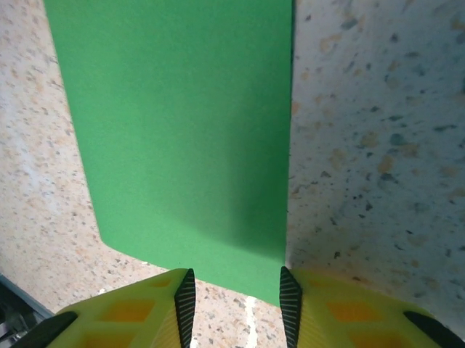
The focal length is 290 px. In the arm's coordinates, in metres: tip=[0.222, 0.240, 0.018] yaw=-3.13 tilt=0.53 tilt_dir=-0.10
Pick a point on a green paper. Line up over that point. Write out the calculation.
Green paper: pixel (178, 85)
Going straight down, the gripper lands at: (254, 261)
Offset right in the picture ≈ -0.027 m
Offset up in the picture ≈ 0.059 m
Picture right, in the arm's axes = (cos(yaw), sin(yaw)) = (cos(-3.13), sin(-3.13)) = (-1.000, -0.012)
Picture up, in the arm's axes = (-sin(yaw), cos(yaw)) = (0.012, -1.000)
Move = offset right · picture right + offset up · picture up = -0.027 · (-1.000, -0.012) + 0.059 · (0.012, -1.000) = (0.028, -0.059) m
New position = tip + move = (0.222, 0.240) + (0.028, -0.059) = (0.250, 0.181) m
Distance to move = √(0.028² + (-0.059)²) = 0.065 m
Already lined up (within 0.02 m)? 0.065 ≥ 0.02, so no
